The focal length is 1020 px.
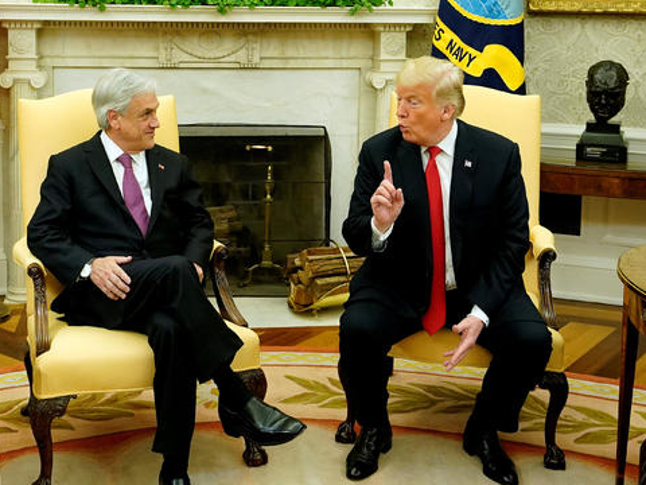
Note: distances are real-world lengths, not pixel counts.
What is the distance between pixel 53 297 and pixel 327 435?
3.43 feet

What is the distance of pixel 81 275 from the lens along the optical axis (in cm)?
314

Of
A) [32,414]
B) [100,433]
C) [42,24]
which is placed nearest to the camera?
[32,414]

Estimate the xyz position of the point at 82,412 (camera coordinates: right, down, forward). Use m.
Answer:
(-0.88, 0.62, 3.70)

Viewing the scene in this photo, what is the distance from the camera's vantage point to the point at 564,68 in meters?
5.47

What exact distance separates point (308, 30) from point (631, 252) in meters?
2.74

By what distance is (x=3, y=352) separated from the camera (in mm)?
4408

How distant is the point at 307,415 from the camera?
12.2 feet

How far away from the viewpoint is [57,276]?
318 cm

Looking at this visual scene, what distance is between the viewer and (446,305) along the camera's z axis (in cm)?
330

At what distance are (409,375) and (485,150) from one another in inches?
47.0

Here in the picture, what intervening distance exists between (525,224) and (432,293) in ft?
1.25

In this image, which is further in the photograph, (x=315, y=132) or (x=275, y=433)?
(x=315, y=132)

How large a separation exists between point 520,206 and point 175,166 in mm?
1155

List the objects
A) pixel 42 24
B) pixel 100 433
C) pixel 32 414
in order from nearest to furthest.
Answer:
pixel 32 414 < pixel 100 433 < pixel 42 24

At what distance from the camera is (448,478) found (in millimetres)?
3212

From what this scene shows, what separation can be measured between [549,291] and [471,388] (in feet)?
2.55

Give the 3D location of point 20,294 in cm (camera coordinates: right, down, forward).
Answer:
(-156, 27, 525)

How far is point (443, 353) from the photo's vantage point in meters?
3.22

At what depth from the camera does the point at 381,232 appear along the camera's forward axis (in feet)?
10.3

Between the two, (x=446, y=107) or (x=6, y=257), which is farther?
(x=6, y=257)

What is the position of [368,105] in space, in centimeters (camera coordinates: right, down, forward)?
(24, -74, 552)
